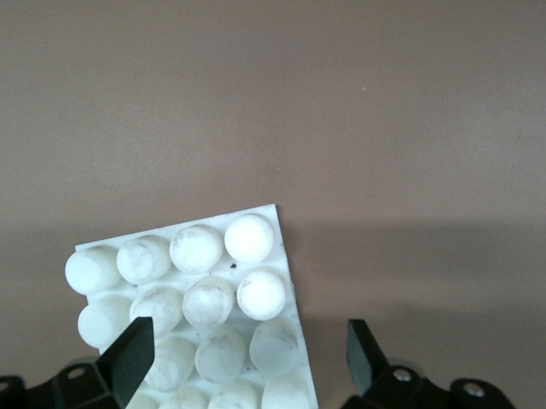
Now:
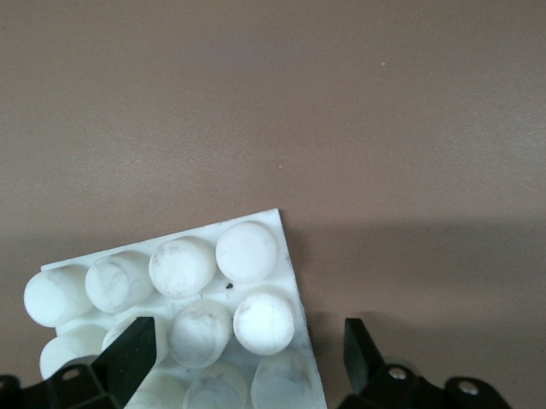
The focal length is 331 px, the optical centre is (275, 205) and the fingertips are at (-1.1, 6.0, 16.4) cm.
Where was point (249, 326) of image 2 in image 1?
[249, 296]
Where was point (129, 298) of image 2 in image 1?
[153, 273]
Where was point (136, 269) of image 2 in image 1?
[158, 250]
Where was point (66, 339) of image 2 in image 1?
[99, 305]
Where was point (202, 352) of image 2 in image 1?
[212, 316]
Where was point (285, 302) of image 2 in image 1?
[279, 279]
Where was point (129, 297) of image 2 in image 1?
[153, 272]
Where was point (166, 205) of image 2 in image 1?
[182, 198]
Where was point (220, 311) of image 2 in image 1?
[226, 285]
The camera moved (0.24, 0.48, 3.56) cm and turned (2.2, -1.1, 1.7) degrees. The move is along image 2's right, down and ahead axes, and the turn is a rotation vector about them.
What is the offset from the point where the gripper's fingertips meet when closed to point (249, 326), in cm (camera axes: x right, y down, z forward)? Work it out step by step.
Same point in image 1: (249, 296)
Lens distortion: small
Corrected for the turn = (249, 296) rotated by (-2.2, 1.1, -1.7) degrees = (258, 310)
Parallax in y = 310 − 326 = -16 px
Pixels from centre = 310 − 205 = 105 px
Depth = (focal length × move down − pixels from centre × move ahead) / parallax = (331 × 0.48 − 105 × 3.56) / (-16) = (158.88 − 373.8) / (-16) = -214.92 / (-16) = 13.4 cm
Right of the camera = (x − centre x) × depth / focal length = (249 − 275) × 13.4 / 331 = -1.1 cm
Down from the camera = (y − centre y) × depth / focal length = (326 − 205) × 13.4 / 331 = 4.9 cm
From the fingertips = (right, down, depth) − fingertips = (-1.1, 4.9, 13.4) − (-1.1, 6.0, 16.4) = (0.0, -1.1, -3.0) cm
Between the fingers? maybe
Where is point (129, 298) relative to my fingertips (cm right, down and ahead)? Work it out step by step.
Same point in image 1: (153, 273)
Lens distortion: small
Corrected for the turn = (153, 273) rotated by (-2.2, 1.1, -1.7) degrees = (161, 289)
Parallax in x = 161 − 129 = 32 px
Pixels from centre = 161 − 275 = -114 px
Depth = (focal length × move right − pixels from centre × move ahead) / parallax = (331 × 0.24 − (-114) × 3.56) / 32 = (79.44 − (-405.84)) / 32 = 485.28 / 32 = 15.2 cm
Right of the camera = (x − centre x) × depth / focal length = (129 − 275) × 15.2 / 331 = -6.7 cm
Down from the camera = (y − centre y) × depth / focal length = (298 − 205) × 15.2 / 331 = 4.3 cm
From the fingertips = (right, down, depth) − fingertips = (-6.7, 4.3, 15.2) − (-1.1, 6.0, 16.4) = (-5.6, -1.7, -1.2) cm
Between the fingers? no
